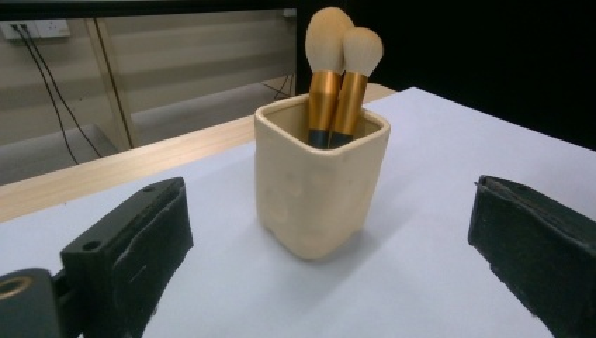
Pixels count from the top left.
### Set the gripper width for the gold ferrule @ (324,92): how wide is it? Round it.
0.02m

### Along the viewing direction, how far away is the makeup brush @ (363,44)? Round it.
0.22m

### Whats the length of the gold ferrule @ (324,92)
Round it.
0.04m

